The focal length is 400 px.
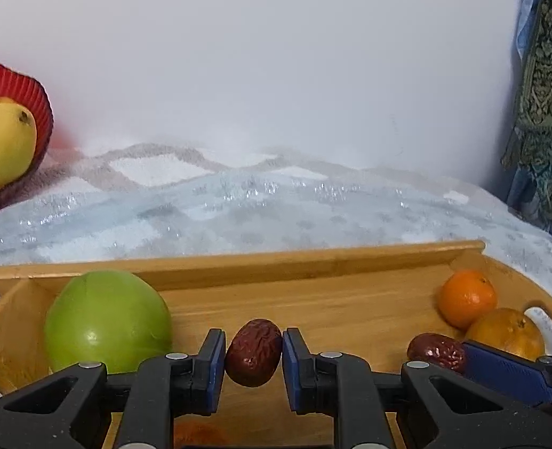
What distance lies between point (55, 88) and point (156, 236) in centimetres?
30.0

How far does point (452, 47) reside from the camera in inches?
21.16

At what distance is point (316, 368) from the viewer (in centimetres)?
10.8

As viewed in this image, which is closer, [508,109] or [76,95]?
[76,95]

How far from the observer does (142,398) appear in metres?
0.076

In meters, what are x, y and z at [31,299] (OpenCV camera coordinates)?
(-0.135, 0.040, 0.188)

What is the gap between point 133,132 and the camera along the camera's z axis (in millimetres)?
499

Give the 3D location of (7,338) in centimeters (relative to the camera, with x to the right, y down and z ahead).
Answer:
(-13.0, 5.4, 15.5)

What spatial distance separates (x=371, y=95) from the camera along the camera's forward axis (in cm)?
55.6

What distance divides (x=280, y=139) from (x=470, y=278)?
37.4cm

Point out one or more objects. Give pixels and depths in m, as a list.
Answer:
- green fruit (108, 321): 0.142 m
- wooden tray (312, 260): 0.264 m
- red bowl (8, 81): 0.355 m

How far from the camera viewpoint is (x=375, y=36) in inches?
19.91

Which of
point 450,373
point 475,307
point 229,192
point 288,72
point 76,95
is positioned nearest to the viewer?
point 450,373

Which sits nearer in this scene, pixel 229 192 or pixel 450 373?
pixel 450 373

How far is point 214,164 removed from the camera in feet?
1.582

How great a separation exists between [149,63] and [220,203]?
233mm

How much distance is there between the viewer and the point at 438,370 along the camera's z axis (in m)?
0.092

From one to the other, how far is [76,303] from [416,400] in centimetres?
12.9
